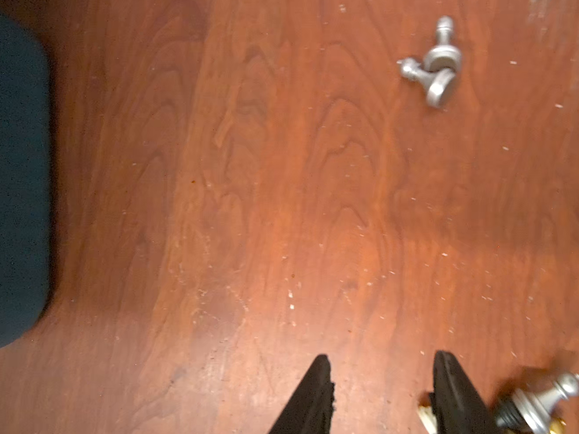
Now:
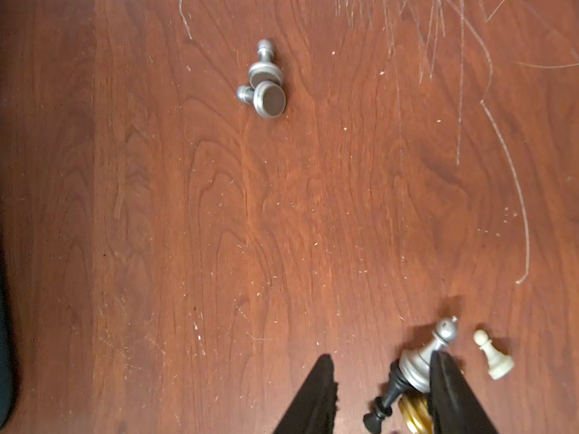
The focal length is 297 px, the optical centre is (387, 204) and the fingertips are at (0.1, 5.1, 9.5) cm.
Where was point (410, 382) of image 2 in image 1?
[527, 421]
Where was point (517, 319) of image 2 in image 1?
out of view
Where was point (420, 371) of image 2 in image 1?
[540, 415]
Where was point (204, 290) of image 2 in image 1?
[308, 260]
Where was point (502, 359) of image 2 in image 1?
out of view
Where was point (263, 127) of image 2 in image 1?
[415, 111]
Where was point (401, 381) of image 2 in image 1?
[513, 416]
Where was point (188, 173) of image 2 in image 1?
[315, 128]
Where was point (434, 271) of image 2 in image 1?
[557, 322]
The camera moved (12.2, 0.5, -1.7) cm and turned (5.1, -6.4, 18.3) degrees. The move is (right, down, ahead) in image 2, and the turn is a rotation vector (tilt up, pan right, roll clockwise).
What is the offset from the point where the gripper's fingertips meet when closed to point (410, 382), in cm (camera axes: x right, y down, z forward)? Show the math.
Same point in image 1: (527, 421)
Lens distortion: small
With the camera's turn undone = (527, 421) rotated by (-5.1, 6.4, -18.3) degrees = (658, 413)
Shift in x = 658 − 410 = 248 px
Pixels from centre = 658 − 387 = 271 px
Depth = (focal length × move right − pixels from centre × move ahead) / shift = (297 × 12.2 − 271 × (-1.7)) / 248 = (3623.4 − (-460.7)) / 248 = 4084.1 / 248 = 16.5 cm
Right of the camera ≈ 1.3 cm
Down from the camera ≈ 9.2 cm
Offset = (right, down, depth) − fingertips = (1.3, 9.2, 16.5) − (0.1, 5.1, 9.5) = (1.2, 4.1, 7.0) cm
Would the fingertips close on that exact spot? no
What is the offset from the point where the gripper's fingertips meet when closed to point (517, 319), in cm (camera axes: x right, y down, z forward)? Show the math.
Same point in image 1: out of view, so can't triangulate
Depth ≈ 18.0 cm
Right of the camera ≈ 7.9 cm
Down from the camera ≈ 6.5 cm
Offset = (right, down, depth) − fingertips = (7.9, 6.5, 18.0) − (0.1, 5.1, 9.5) = (7.8, 1.4, 8.5) cm
Would the fingertips close on that exact spot? no
